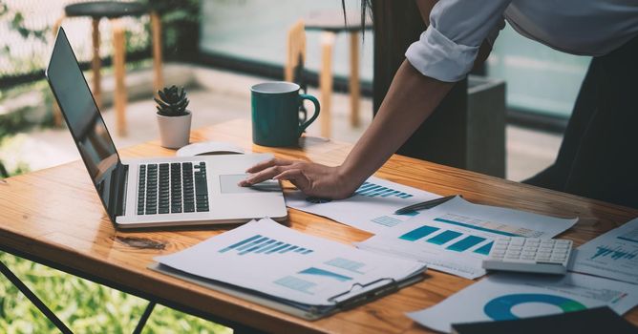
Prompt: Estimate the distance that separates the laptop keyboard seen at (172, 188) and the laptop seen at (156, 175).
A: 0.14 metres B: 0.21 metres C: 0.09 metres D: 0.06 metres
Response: D

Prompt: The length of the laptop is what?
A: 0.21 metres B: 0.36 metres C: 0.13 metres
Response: B

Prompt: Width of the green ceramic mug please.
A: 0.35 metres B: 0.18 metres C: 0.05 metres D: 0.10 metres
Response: D

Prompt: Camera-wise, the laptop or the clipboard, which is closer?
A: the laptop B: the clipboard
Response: B

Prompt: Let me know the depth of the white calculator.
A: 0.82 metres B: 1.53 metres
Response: B

